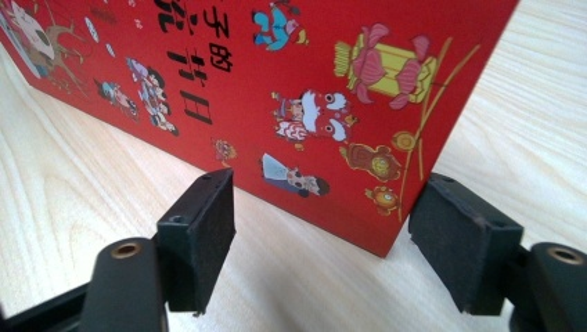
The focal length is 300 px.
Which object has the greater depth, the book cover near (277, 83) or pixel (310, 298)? Pixel (310, 298)
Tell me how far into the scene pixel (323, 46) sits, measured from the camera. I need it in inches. 2.6 in
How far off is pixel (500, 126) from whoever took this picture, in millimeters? 167 mm
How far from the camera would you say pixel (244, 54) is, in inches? 3.1 in
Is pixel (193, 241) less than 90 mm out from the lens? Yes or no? Yes
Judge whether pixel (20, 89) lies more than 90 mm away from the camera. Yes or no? Yes
